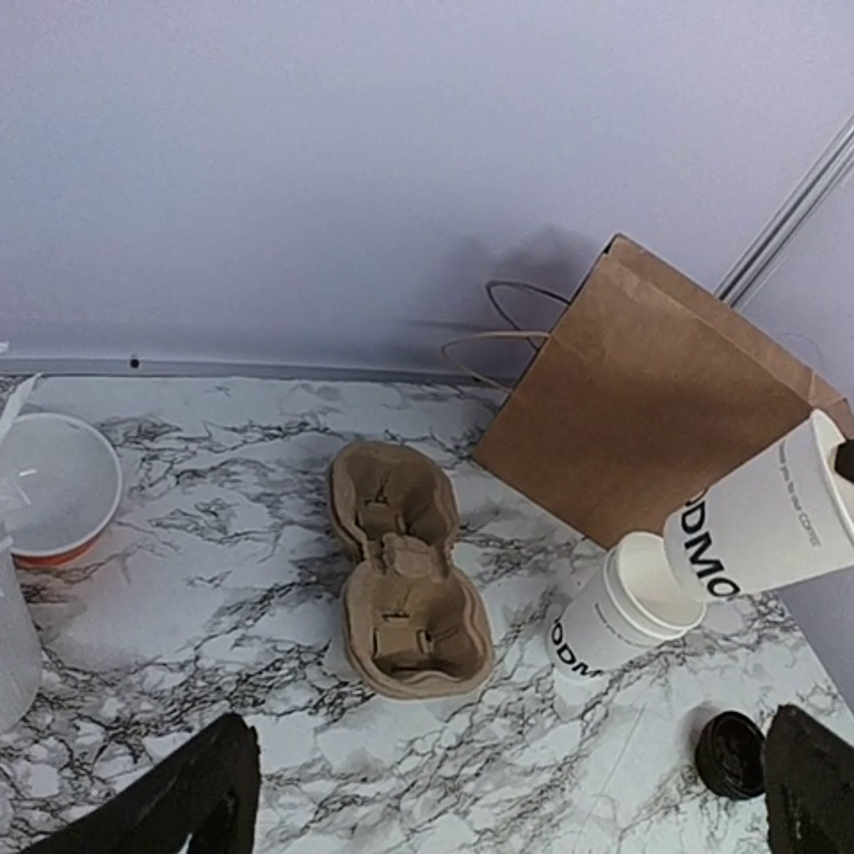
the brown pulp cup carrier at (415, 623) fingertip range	0.366 m
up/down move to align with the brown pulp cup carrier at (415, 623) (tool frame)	down 0.226 m
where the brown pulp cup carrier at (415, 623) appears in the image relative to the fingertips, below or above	above
